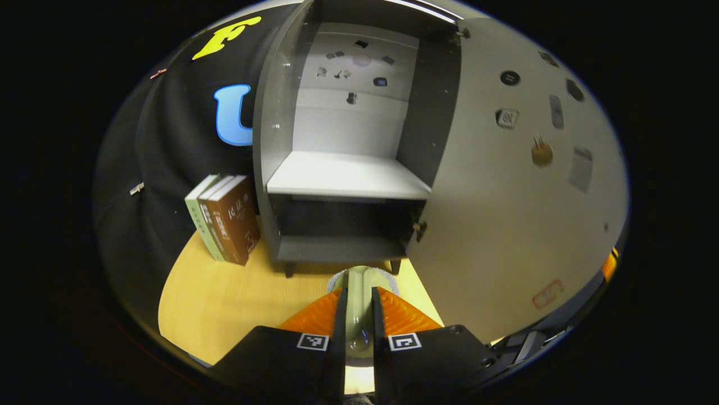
The camera sees pixel (x=345, y=214) at a depth of 56.8 centimetres.
The distance between the lens and pixel (x=305, y=249) is 40.8 centimetres.
The distance between the camera and pixel (x=210, y=215) comes out to 33.6 centimetres.
A straight line from pixel (x=318, y=208) to pixel (x=210, y=215) would be 33.4 centimetres long.
The nearer to the camera, of pixel (x=335, y=124) and pixel (x=410, y=242), is pixel (x=410, y=242).
The image puts pixel (x=318, y=208) at a depth of 57.1 centimetres.
distance from pixel (x=330, y=108) to pixel (x=345, y=214) is roughly 38.4 centimetres
